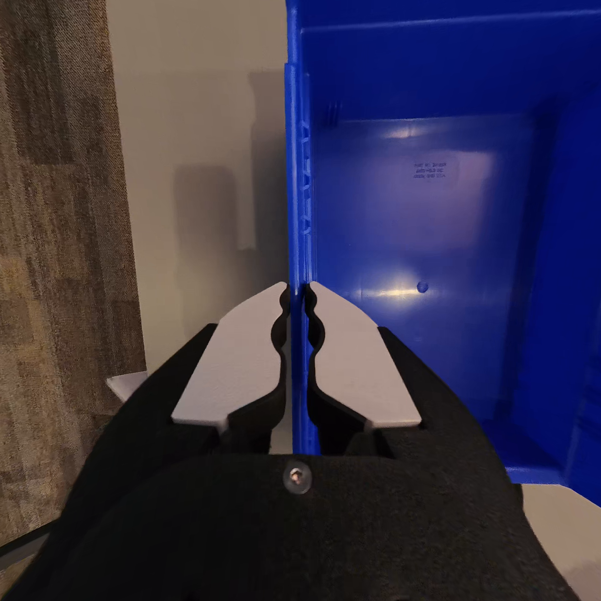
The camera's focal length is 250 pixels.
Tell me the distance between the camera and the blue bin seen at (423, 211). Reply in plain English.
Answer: Estimated at 8.2 in.
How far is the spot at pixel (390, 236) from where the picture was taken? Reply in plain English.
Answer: About 8.3 in.
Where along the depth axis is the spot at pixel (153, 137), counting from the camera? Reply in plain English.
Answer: That's 8.1 in.
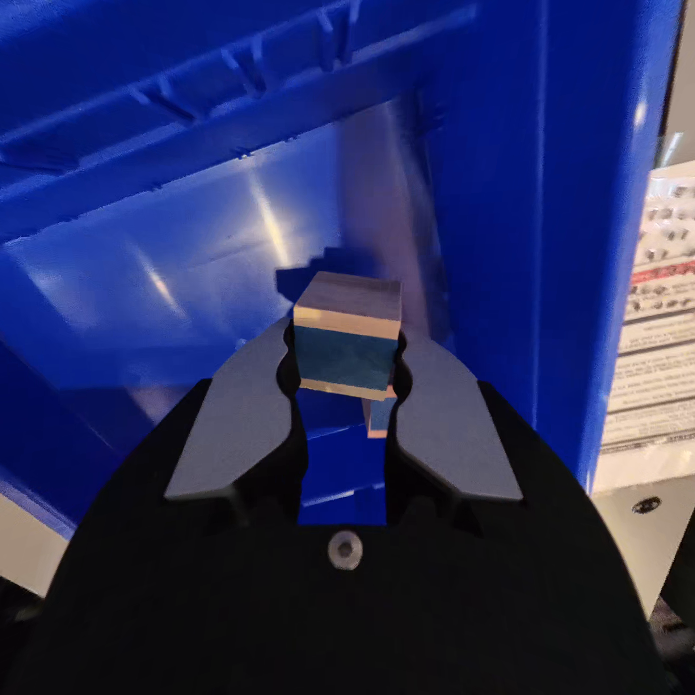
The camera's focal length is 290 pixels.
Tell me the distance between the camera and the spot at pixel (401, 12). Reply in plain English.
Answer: Estimated at 2.9 in.
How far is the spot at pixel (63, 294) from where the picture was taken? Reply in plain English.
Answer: About 6.4 in.
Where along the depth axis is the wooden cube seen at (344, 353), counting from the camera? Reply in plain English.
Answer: That's 4.4 in.
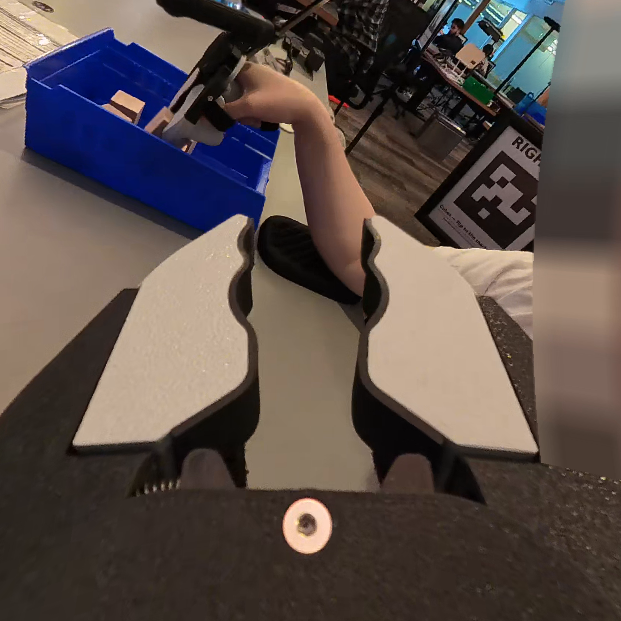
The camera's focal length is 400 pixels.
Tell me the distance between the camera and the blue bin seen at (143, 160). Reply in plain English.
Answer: Estimated at 17.3 in.
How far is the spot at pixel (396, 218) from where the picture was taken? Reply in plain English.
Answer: About 106.9 in.
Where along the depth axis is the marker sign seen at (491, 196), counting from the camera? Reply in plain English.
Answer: That's 33.1 in.
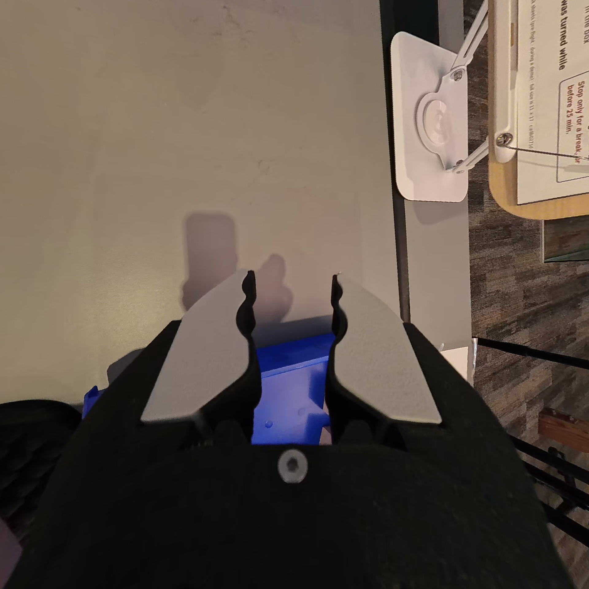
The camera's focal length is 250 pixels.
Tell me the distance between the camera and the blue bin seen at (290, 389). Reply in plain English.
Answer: Estimated at 12.0 in.
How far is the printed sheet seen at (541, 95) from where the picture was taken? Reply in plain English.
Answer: About 8.6 in.
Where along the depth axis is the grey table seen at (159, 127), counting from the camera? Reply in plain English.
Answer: That's 9.2 in.
